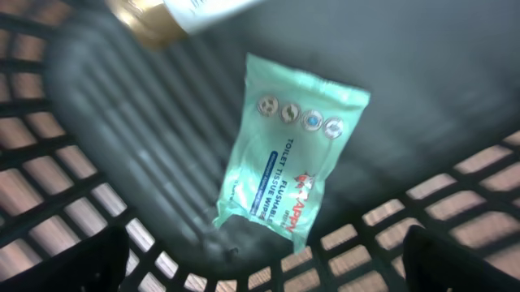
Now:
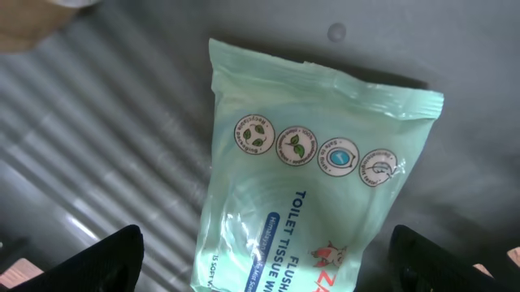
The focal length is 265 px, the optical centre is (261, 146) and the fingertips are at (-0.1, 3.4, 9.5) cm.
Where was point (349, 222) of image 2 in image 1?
[317, 159]
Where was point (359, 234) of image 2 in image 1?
[322, 168]
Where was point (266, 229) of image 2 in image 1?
[269, 162]
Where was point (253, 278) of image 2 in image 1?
[258, 196]
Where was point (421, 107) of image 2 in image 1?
[357, 99]
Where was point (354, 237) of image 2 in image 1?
[320, 169]
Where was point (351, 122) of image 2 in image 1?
[320, 103]
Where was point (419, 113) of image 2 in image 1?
[356, 102]
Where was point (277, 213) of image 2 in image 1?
[276, 151]
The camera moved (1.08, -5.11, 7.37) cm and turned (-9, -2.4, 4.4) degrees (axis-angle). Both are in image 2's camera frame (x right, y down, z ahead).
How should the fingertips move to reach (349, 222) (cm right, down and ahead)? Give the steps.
Match in image 1: (317, 159)
Lens distortion: small
With the camera's turn undone = (317, 159) rotated by (9, 2.4, -4.4) degrees = (328, 112)
Disparity in y = 112 − 222 = -110 px
Pixels from centre = 112 − 146 = -34 px
Depth = (focal length × move down − pixels from centre × move ahead) ÷ disparity = (265 × (-5.11) − (-34) × 7.37) ÷ (-110) = (-1354.15 − (-250.58)) ÷ (-110) = -1103.57 ÷ (-110) = 10.0 cm
Right of the camera = (x − centre x) × depth ÷ focal length = (349 − 261) × 10.0 ÷ 265 = 3.3 cm
Down from the camera = (y − centre y) × depth ÷ focal length = (222 − 146) × 10.0 ÷ 265 = 2.9 cm
Offset = (right, down, depth) − fingertips = (3.3, 2.9, 10.0) − (-0.1, 3.4, 9.5) = (3.4, -0.5, 0.5) cm
Would closing now pinch that exact spot? maybe
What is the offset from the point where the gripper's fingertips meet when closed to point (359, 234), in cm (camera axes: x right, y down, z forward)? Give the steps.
Match in image 1: (322, 168)
Lens distortion: small
With the camera's turn undone = (322, 168) rotated by (9, 2.4, -4.4) degrees = (334, 121)
Disparity in y = 121 − 234 = -113 px
Pixels from centre = 121 − 146 = -25 px
Depth = (focal length × move down − pixels from centre × move ahead) ÷ disparity = (265 × (-5.11) − (-25) × 7.37) ÷ (-113) = (-1354.15 − (-184.25)) ÷ (-113) = -1169.9 ÷ (-113) = 10.4 cm
Right of the camera = (x − centre x) × depth ÷ focal length = (359 − 261) × 10.4 ÷ 265 = 3.8 cm
Down from the camera = (y − centre y) × depth ÷ focal length = (234 − 146) × 10.4 ÷ 265 = 3.5 cm
Offset = (right, down, depth) − fingertips = (3.8, 3.5, 10.4) − (-0.1, 3.4, 9.5) = (3.9, 0.1, 0.9) cm
Would closing now pinch that exact spot? maybe
